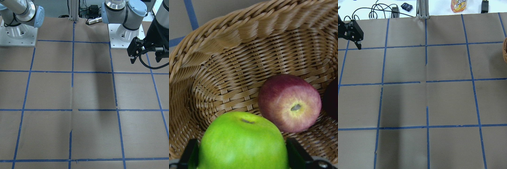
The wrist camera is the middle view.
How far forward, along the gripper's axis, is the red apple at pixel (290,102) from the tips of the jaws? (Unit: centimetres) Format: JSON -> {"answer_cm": 3.4}
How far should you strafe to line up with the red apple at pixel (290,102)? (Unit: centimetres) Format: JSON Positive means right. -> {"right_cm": 5.9}
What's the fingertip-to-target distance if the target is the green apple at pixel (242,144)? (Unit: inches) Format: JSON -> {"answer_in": 1.1}
